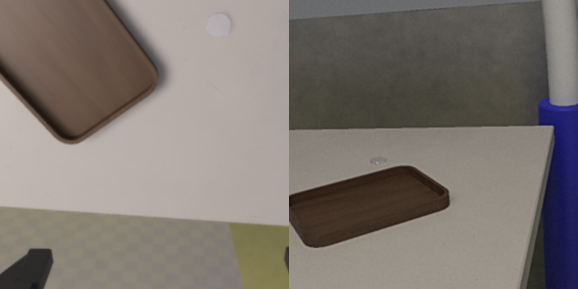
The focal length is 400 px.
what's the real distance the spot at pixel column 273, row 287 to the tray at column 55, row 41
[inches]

52.0

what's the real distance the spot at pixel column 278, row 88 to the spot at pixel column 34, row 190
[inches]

11.5

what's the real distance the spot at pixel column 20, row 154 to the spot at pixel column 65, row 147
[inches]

1.9

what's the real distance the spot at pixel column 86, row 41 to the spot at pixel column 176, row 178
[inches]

7.0

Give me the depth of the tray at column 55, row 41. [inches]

15.4

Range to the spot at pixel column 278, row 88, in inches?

15.9

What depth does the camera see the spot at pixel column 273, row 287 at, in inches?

56.3

